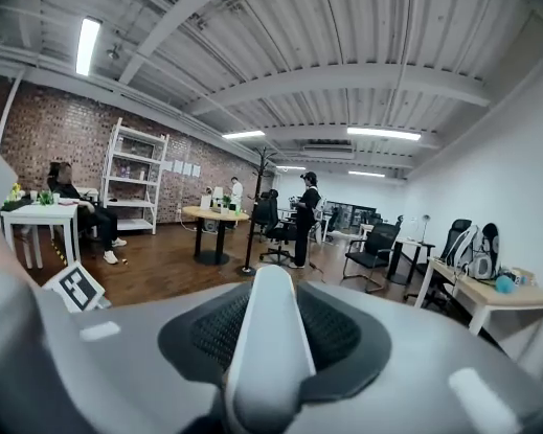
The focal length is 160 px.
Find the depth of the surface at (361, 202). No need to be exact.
Roughly 531 centimetres from the viewpoint.
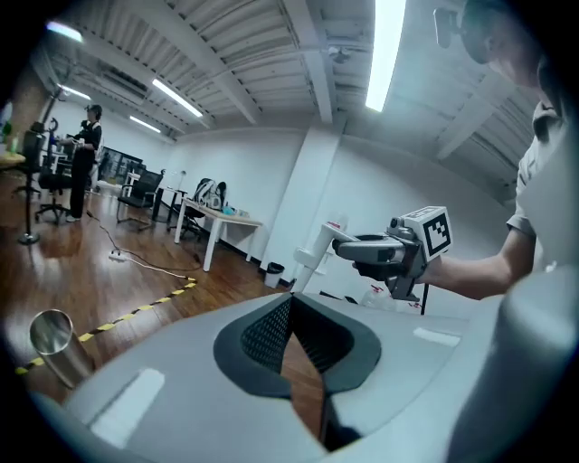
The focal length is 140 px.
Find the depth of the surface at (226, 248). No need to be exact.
Roughly 263 centimetres from the viewpoint.
